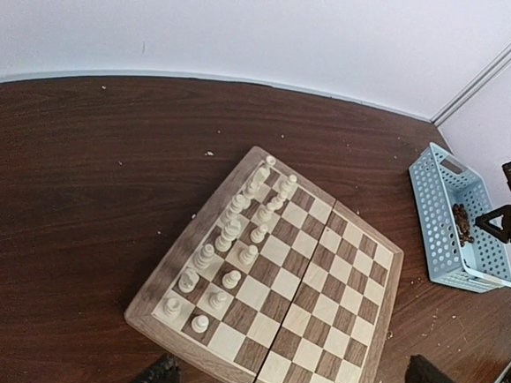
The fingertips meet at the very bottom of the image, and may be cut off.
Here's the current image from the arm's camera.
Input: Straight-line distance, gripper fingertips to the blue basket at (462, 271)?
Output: 44 cm, roughly.
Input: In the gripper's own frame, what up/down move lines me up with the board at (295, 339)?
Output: It's 16 cm down.
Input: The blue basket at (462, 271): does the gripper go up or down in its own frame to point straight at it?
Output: Move down.
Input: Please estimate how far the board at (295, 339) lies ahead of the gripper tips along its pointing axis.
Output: About 17 cm, forward only.
